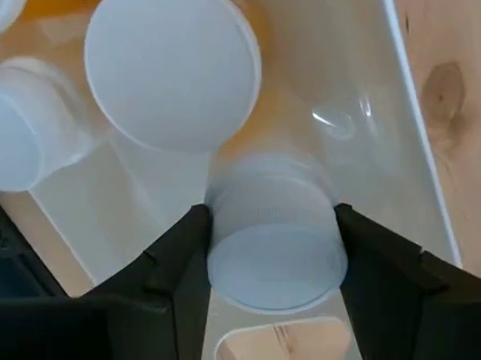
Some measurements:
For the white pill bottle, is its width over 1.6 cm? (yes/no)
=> Yes
